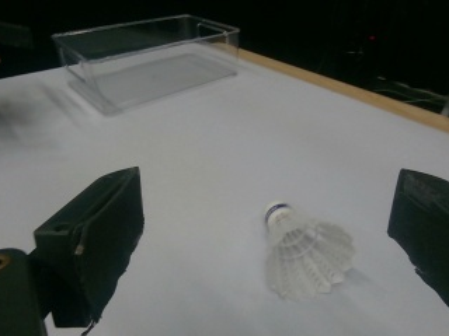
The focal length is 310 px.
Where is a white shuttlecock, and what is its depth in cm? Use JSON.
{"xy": [310, 248], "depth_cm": 23.6}
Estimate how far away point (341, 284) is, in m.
0.222
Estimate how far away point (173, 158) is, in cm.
34.2
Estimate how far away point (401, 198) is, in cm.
8.3
